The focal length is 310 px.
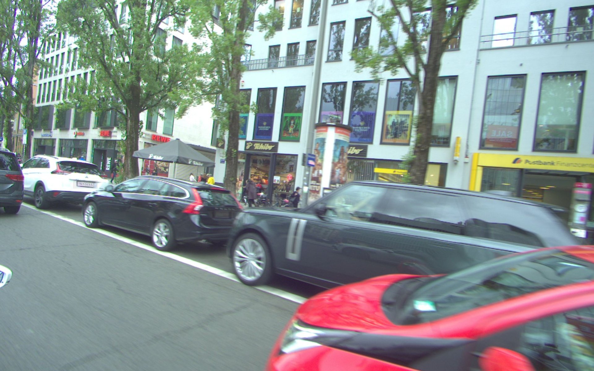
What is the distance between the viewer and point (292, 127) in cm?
2012

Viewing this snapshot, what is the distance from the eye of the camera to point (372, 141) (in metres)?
17.3

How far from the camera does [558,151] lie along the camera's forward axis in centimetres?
1372

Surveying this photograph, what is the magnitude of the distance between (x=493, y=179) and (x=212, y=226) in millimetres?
16024

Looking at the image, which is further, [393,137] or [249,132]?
[249,132]

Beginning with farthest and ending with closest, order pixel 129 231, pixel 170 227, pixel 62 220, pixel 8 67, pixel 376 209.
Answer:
pixel 8 67 > pixel 62 220 > pixel 129 231 > pixel 170 227 > pixel 376 209

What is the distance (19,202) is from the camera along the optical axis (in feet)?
24.3

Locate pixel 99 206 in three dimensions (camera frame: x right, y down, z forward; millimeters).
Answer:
(-4747, 288, 7287)

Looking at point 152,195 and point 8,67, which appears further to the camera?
point 8,67

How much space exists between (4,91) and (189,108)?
88.6ft

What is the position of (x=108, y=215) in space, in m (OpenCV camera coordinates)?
(-4.49, 0.48, 7.23)

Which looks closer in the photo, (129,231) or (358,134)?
(129,231)

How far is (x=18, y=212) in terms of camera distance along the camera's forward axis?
7.73 metres

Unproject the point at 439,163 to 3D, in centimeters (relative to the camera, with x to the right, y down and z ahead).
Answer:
(726, -151, 1569)

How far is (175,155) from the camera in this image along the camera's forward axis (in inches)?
532

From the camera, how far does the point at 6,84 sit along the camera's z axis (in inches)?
1191

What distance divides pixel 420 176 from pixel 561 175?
9600 millimetres

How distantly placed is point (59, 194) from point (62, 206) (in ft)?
5.69

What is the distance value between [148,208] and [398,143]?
1365cm

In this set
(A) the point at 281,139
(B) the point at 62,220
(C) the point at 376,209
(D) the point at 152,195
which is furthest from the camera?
(A) the point at 281,139

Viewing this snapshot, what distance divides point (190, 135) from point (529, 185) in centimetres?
3125

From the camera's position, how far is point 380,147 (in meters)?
17.0

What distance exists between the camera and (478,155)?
49.0 ft
